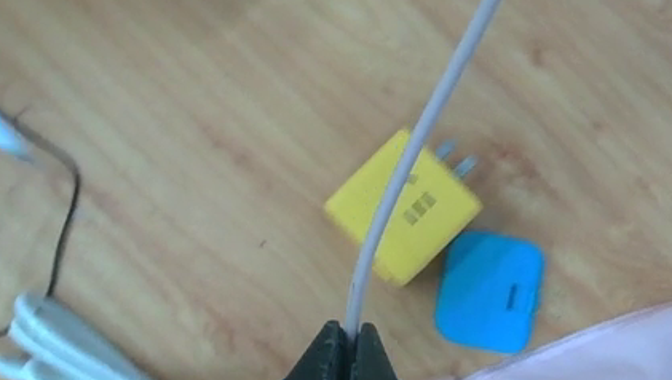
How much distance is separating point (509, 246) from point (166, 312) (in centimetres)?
20.3

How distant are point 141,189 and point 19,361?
0.387 ft

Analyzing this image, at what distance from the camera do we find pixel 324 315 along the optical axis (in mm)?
401

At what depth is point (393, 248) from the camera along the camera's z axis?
0.35 metres

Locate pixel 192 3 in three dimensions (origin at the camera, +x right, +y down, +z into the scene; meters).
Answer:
(-0.086, -0.111, 0.431)

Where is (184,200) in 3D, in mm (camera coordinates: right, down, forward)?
(-89, 7, 413)

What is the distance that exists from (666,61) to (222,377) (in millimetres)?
329

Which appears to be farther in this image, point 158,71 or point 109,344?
point 158,71

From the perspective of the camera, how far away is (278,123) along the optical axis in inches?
16.47

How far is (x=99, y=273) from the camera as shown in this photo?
408mm

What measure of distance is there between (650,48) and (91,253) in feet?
1.18

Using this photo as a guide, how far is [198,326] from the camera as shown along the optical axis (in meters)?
0.40

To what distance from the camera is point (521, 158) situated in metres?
0.41

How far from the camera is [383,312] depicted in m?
0.40

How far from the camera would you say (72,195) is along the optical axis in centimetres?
41.5

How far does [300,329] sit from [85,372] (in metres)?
0.12

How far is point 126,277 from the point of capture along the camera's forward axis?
1.337 feet

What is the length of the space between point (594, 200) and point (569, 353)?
9.3 centimetres

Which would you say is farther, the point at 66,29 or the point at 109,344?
the point at 66,29

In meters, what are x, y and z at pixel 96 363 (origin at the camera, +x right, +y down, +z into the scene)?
(-0.128, 0.094, 0.370)
